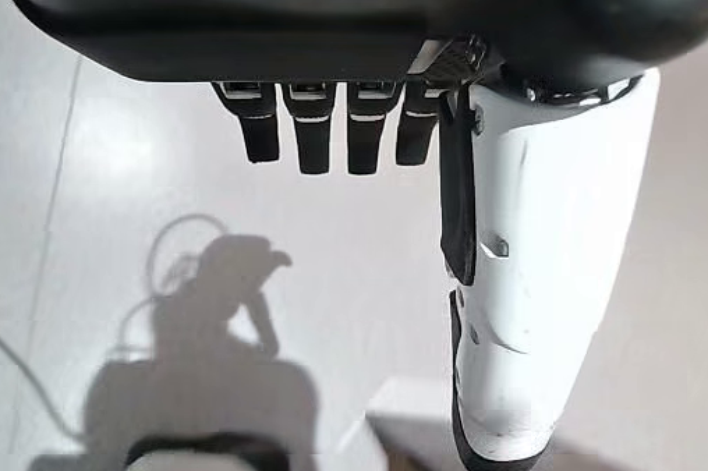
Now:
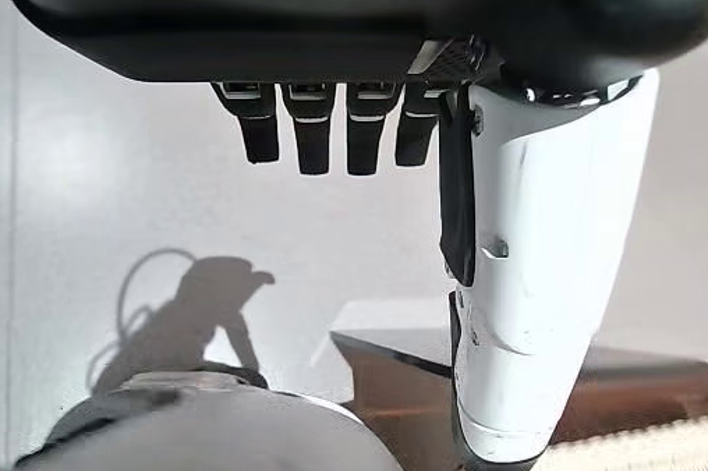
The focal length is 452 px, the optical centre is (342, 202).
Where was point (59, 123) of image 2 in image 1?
[99, 157]
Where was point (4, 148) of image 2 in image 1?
[39, 180]
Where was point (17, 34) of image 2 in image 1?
[68, 58]
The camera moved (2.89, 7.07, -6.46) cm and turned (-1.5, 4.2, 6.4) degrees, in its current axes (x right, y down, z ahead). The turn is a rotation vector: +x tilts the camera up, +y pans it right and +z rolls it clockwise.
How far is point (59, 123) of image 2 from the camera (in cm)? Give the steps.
In image 1: (99, 157)
Lens distortion: small
Corrected for the turn = (99, 157) rotated by (1.5, -4.2, -6.4) degrees = (49, 173)
Parallax in y = 173 - 123 = 50 px
Pixels from centre = 173 - 202 = -29 px
Depth = (focal length × move down - pixels from centre × move ahead) / parallax = (452 × 7.07 - (-29) × (-6.46)) / 50 = (3195.64 - 187.34) / 50 = 3008.3 / 50 = 60.2 cm
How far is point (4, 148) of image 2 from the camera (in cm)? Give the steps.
In image 1: (39, 180)
Lens distortion: small
Corrected for the turn = (39, 180) rotated by (1.5, -4.2, -6.4) degrees = (-13, 204)
Parallax in y = 204 - 148 = 56 px
Pixels from centre = 204 - 202 = 2 px
Depth = (focal length × move down - pixels from centre × move ahead) / parallax = (452 × 7.07 - 2 × (-6.46)) / 56 = (3195.64 - (-12.92)) / 56 = 3208.56 / 56 = 57.3 cm
